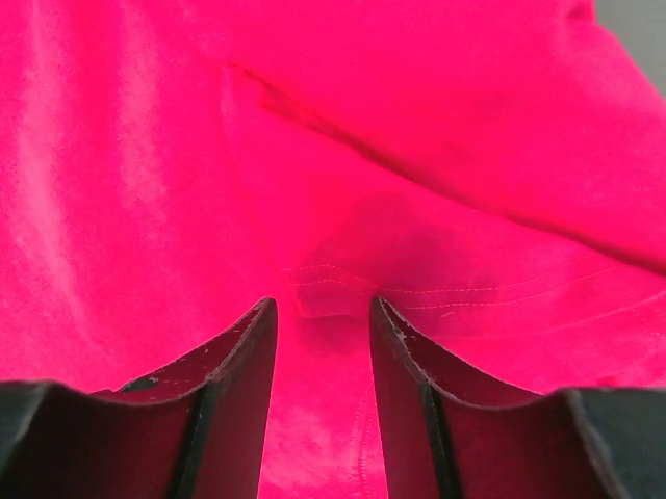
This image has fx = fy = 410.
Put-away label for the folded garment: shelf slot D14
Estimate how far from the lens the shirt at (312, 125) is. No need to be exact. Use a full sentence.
The estimated depth of the shirt at (312, 125) from the camera is 145 millimetres.
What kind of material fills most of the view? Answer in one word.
Fabric
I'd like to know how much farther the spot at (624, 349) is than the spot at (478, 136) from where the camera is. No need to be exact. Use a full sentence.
The front-to-back separation from the spot at (478, 136) back to the spot at (624, 349) is 22 millimetres.
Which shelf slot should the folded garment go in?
Slot D14
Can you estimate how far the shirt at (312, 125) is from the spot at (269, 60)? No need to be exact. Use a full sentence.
The 3D distance between the spot at (269, 60) and the shirt at (312, 125) comes to 26 millimetres.
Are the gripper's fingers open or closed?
Open, with a gap between them
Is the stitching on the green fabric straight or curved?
The fabric is pinkish red, not green.
